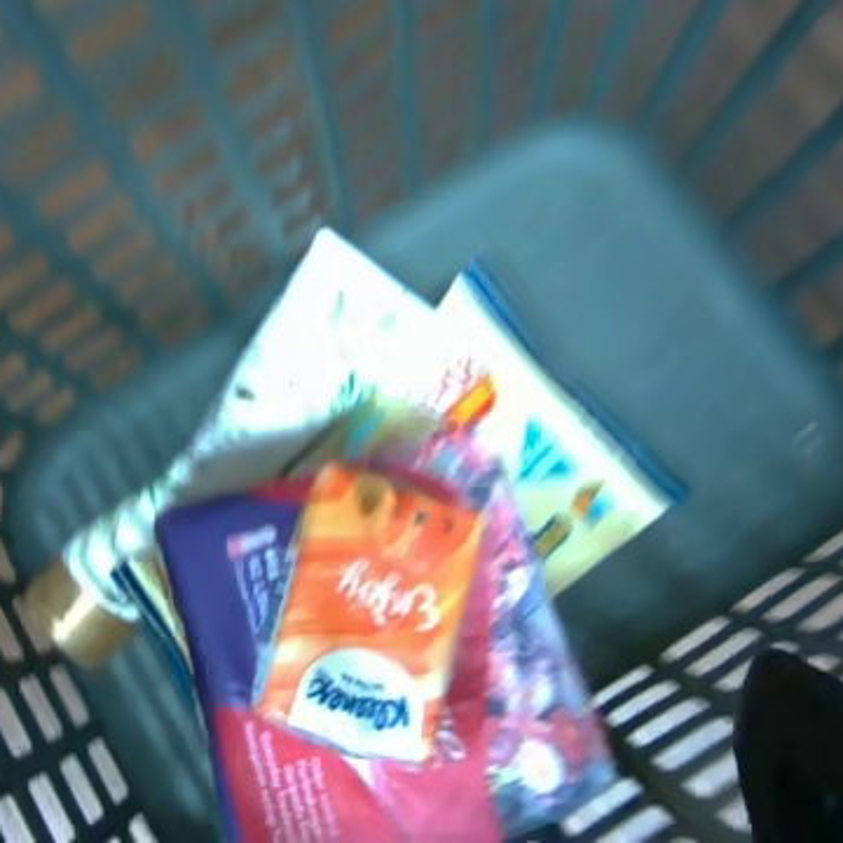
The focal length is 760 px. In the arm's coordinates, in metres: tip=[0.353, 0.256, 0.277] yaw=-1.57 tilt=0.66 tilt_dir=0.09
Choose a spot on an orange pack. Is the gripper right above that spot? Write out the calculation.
Orange pack: at (378, 595)
Going straight down, the gripper lands at: (350, 629)
Offset right in the image ≈ 0.008 m
Offset up in the image ≈ 0.010 m
Image right, in the arm's axes = (cos(yaw), sin(yaw)) = (cos(-1.57), sin(-1.57)) = (0.001, -1.000)
Image up, in the arm's axes = (-sin(yaw), cos(yaw)) = (1.000, 0.001)
Move = offset right × image right + offset up × image up = 0.008 × (0.001, -1.000) + 0.010 × (1.000, 0.001) = (0.010, -0.008) m
New position = tip + move = (0.353, 0.256) + (0.010, -0.008) = (0.363, 0.248) m
Distance to move = √(0.010² + (-0.008)²) = 0.013 m
Lined up (within 0.02 m)? 0.013 < 0.02, so yes
